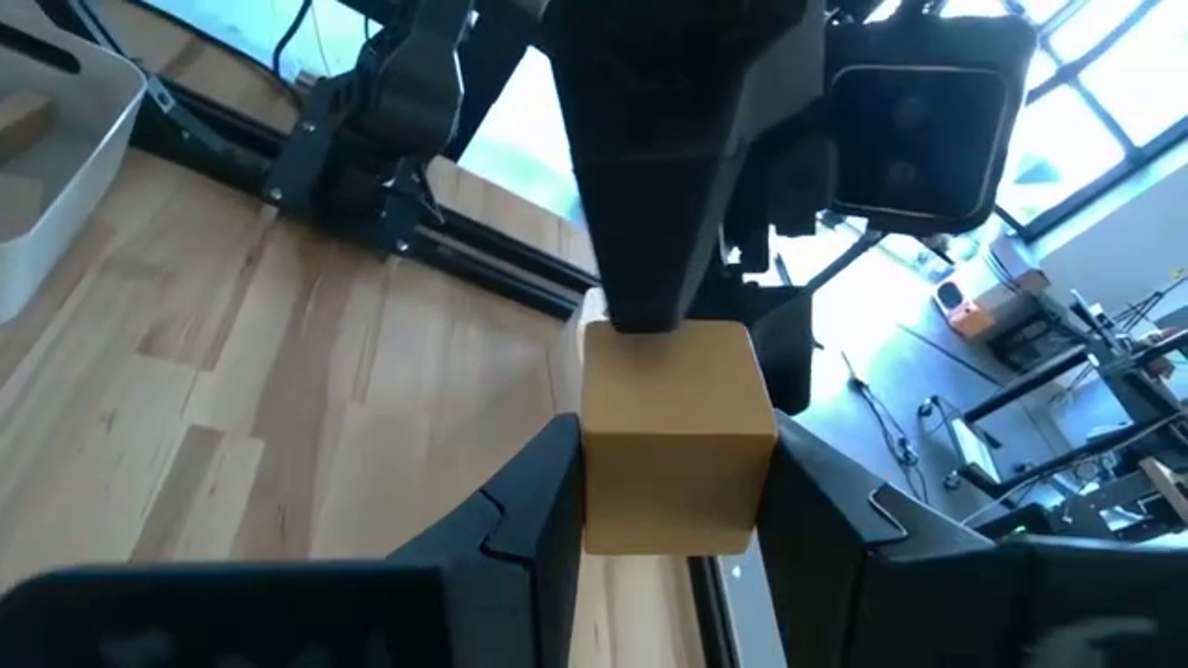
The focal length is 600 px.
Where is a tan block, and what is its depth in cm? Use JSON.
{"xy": [678, 420], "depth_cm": 9.2}
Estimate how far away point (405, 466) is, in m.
0.438
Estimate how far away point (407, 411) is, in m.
0.467
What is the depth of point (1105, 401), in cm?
343.1
